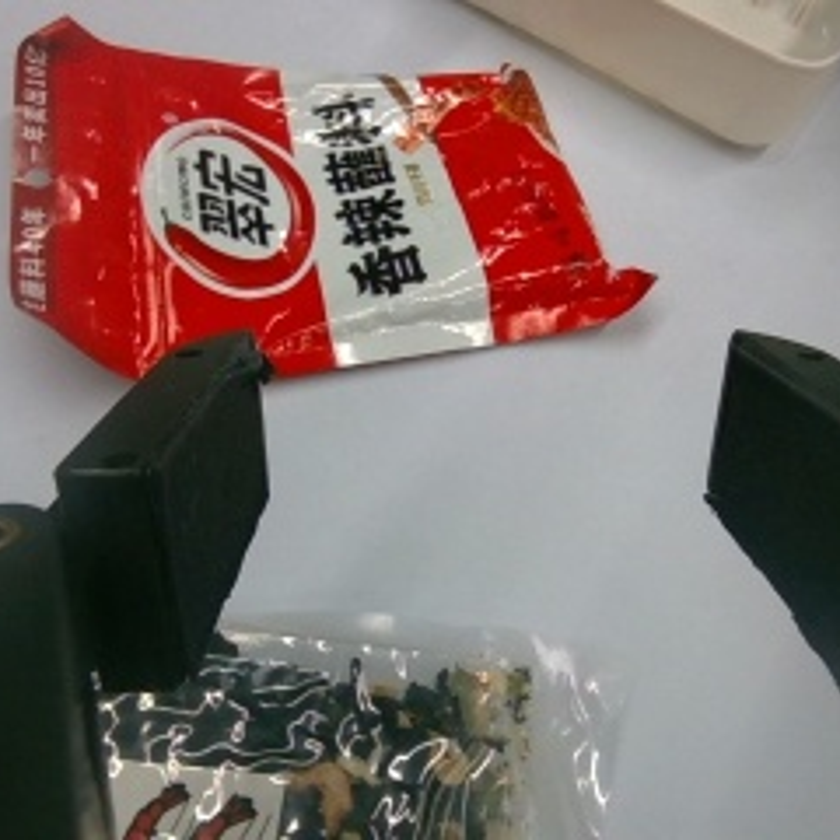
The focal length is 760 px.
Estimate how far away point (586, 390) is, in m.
0.275
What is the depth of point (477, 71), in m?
0.360
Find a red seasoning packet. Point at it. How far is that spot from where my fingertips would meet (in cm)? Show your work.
Where the fingertips would meet: at (477, 387), depth ≈ 10.8 cm
Red seasoning packet: at (344, 218), depth ≈ 29.2 cm
Forward = object depth - fingertip depth = 29.2 - 10.8 = 18.4 cm
Right of the fingertips ≈ -4.3 cm
Down from the fingertips ≈ -7.3 cm
Total distance = √(forward² + right² + down²) = √(18.4² + (-4.3)² + (-7.3)²) = 20.3 cm
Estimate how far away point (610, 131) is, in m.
0.350
